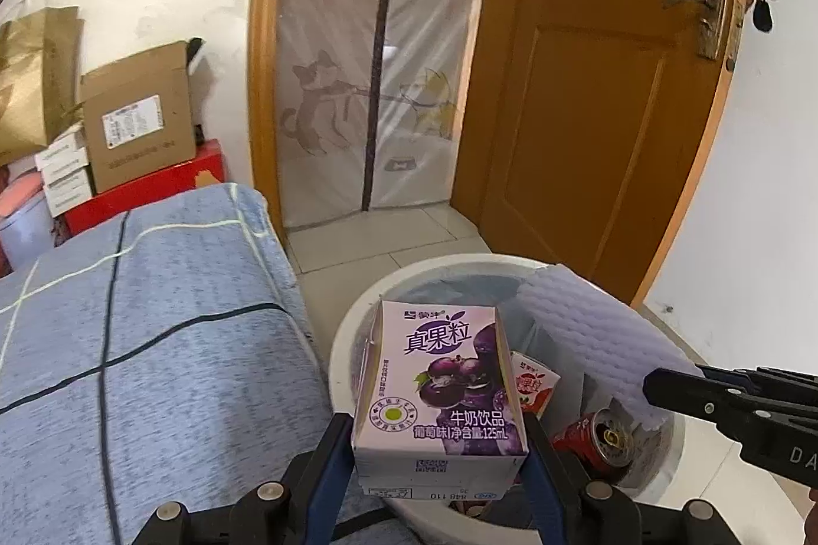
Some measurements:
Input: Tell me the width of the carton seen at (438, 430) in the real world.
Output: 5.0 centimeters.
